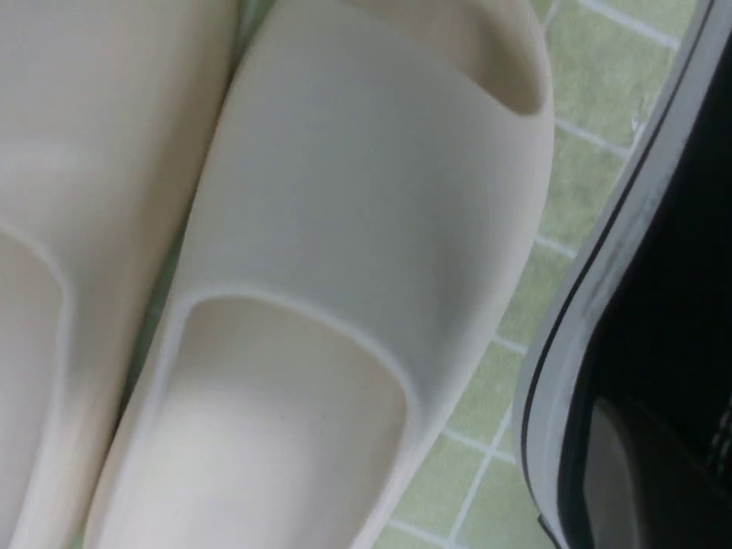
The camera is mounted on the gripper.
How far away does point [134, 320] sit from the point where this was shot, in cm?
Answer: 22.2 cm
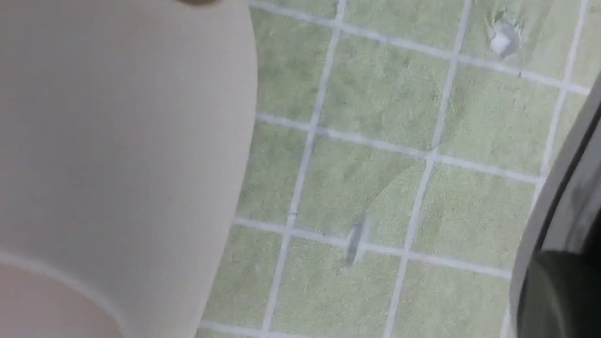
How far away does point [255, 20] sit from the point where this was shot, in cm?
Answer: 25.4 cm
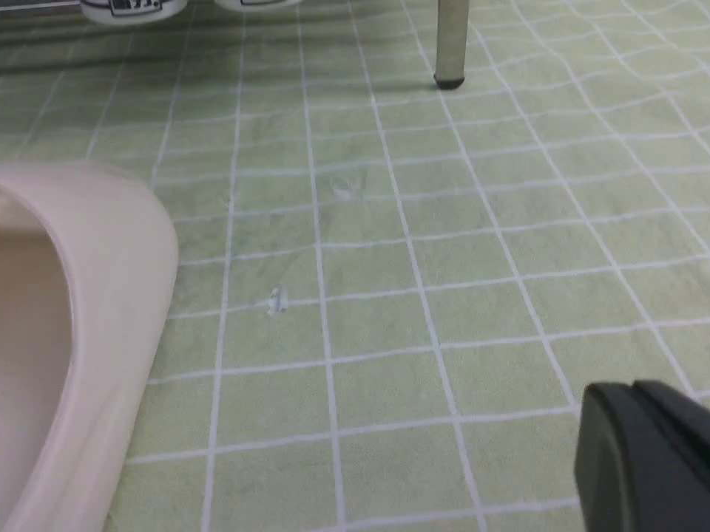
How far away does point [210, 147] sit from the point where this was shot, in cm?
Answer: 45.1 cm
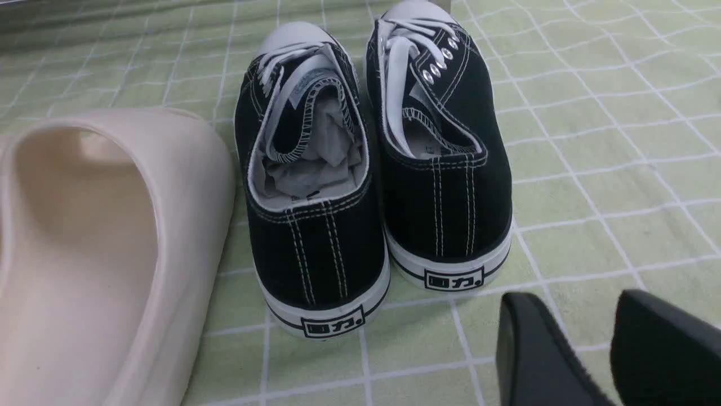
How far away does point [549, 56] sit from the point where this was shot, in cm?
Answer: 45.0 cm
